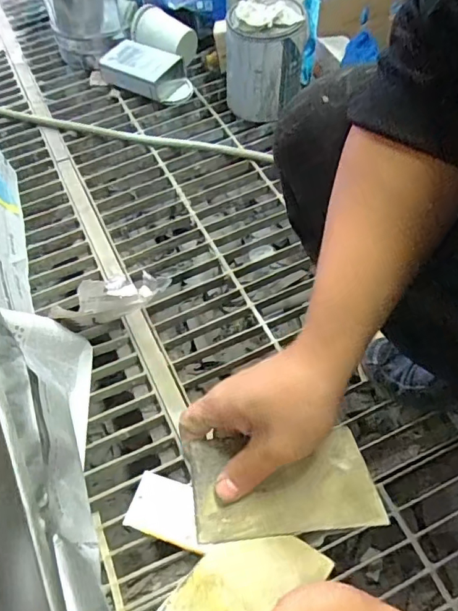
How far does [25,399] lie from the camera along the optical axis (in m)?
0.503

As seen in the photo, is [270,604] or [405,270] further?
[405,270]

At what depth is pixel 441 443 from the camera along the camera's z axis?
2.430 feet

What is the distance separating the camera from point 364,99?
37.8cm

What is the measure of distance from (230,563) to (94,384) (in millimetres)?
518

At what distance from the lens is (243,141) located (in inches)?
42.80

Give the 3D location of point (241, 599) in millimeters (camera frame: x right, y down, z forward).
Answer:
(8, 192, 320)

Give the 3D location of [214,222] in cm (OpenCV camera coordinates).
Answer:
(-3.0, -16.4, 97.3)

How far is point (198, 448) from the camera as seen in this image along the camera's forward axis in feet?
1.246

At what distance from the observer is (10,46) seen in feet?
4.018

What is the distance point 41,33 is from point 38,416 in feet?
3.851

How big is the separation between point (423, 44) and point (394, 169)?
3.27 inches

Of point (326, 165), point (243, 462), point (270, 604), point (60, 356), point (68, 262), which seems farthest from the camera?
point (68, 262)

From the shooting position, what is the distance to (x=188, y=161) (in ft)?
3.454

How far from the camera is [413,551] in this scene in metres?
0.666

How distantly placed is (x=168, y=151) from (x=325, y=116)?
0.685 m

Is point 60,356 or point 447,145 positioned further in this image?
point 60,356

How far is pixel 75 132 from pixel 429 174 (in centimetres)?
94.4

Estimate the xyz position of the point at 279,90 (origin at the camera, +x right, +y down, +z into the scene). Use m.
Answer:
(0.104, -0.450, 1.035)

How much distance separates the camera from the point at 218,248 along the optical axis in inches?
37.17

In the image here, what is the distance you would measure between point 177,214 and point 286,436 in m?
0.720

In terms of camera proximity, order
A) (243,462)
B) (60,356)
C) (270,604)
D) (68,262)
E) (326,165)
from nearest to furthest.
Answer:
1. (270,604)
2. (243,462)
3. (326,165)
4. (60,356)
5. (68,262)
